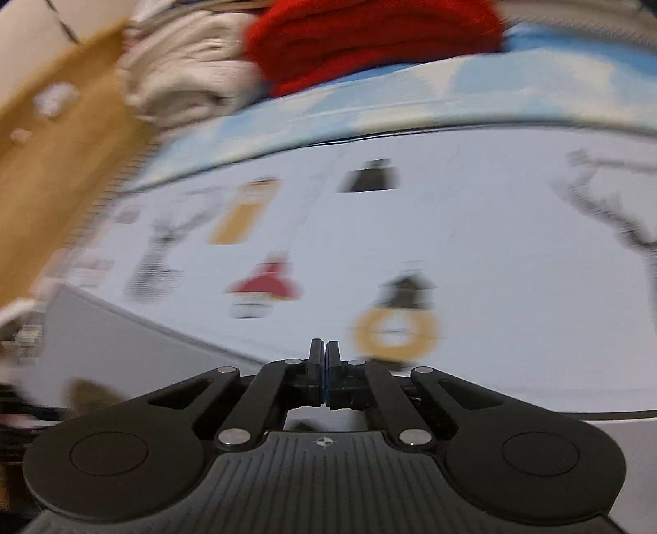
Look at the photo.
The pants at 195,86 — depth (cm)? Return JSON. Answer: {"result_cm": 68.2}
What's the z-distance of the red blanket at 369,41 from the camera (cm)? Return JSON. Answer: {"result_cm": 51.1}
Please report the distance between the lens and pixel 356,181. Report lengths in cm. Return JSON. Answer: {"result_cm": 35.2}
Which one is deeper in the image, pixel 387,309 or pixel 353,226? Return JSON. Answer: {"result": "pixel 353,226"}
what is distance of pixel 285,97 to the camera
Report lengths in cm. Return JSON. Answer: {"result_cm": 67.2}
